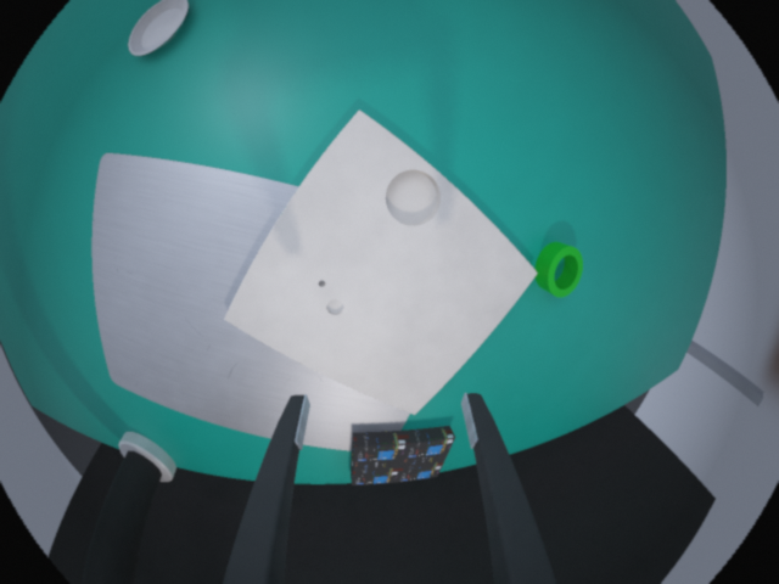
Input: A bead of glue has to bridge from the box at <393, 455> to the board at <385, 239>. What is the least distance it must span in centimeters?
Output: 3.4
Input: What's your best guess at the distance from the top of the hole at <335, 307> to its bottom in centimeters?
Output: 0.3
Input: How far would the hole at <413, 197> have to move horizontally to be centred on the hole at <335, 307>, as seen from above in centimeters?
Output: 9.0
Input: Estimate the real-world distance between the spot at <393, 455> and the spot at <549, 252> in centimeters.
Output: 24.4
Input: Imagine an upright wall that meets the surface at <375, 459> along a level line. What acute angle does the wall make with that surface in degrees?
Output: 90
